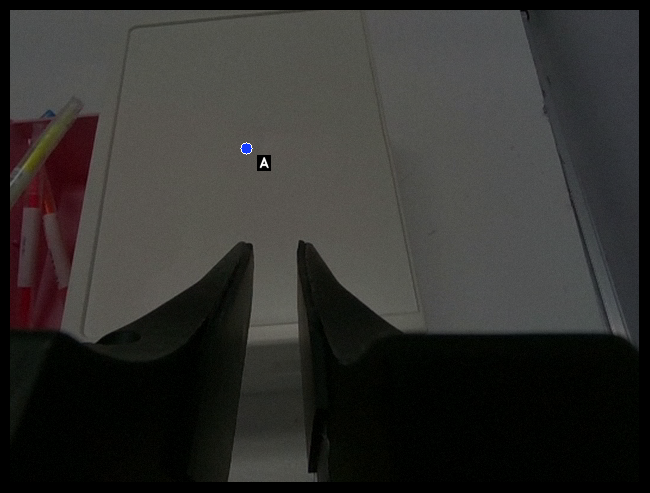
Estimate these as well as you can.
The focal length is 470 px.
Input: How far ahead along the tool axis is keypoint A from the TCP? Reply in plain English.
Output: 0.107 m along the approach axis.
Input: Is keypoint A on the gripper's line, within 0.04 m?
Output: No
